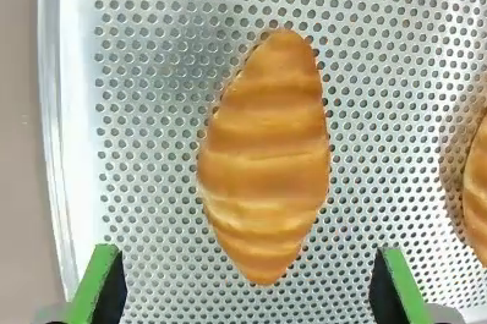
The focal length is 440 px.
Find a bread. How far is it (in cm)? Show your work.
Location: (264, 149)
Edge pixels: (198, 157), (328, 157)
Size in pixels = 328 - 198 = 130 px
Real size ≈ 6.6 cm
Distance from the camera = focal length × real size / size in pixels = 440 × 6.6 / 130 = 22.3 cm
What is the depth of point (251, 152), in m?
0.211
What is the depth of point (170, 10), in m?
0.224
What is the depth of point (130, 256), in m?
0.268
